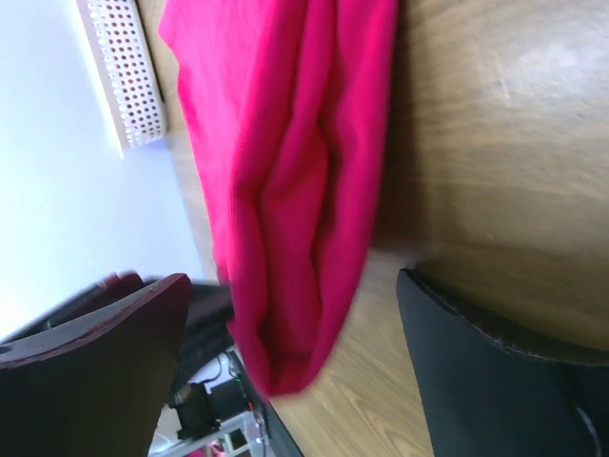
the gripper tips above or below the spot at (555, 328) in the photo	above
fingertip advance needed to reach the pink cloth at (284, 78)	0.9 inches
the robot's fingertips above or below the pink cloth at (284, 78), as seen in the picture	below
